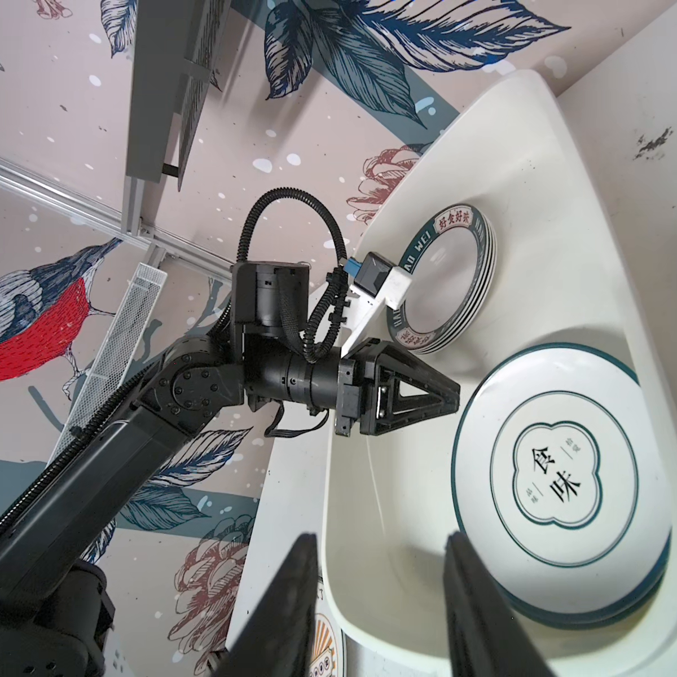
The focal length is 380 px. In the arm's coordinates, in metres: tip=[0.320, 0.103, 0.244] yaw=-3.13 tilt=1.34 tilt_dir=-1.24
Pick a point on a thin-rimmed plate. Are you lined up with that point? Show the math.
Thin-rimmed plate: at (560, 487)
Spot straight below the gripper: (647, 599)
Gap right in the image ≈ -0.064 m
Gap up in the image ≈ 0.078 m
Image right, in the arm's axes = (cos(yaw), sin(yaw)) = (cos(-3.13), sin(-3.13)) = (-1.000, -0.012)
Image up, in the arm's axes = (-sin(yaw), cos(yaw)) = (0.012, -1.000)
Move = gap right · image right + gap up · image up = -0.064 · (-1.000, -0.012) + 0.078 · (0.012, -1.000) = (0.065, -0.077) m
Goal = tip + move = (0.320, 0.103) + (0.065, -0.077) = (0.385, 0.026) m
Distance to move = √(0.065² + (-0.077)²) = 0.101 m
Lined up (within 0.02 m)? 0.101 ≥ 0.02, so no
